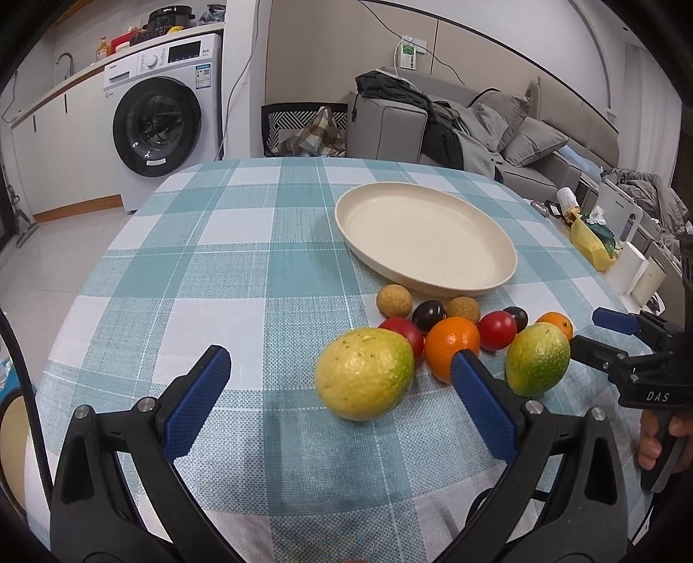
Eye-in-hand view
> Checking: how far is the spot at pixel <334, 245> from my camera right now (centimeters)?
25 centimetres
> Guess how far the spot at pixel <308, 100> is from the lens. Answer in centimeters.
147 centimetres
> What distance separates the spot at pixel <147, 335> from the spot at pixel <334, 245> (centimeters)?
18 centimetres
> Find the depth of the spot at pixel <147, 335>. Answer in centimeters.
15 centimetres
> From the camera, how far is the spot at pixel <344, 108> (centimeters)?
148 centimetres
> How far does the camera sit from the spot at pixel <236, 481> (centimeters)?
9 centimetres
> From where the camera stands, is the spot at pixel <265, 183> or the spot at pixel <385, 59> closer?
the spot at pixel <265, 183>
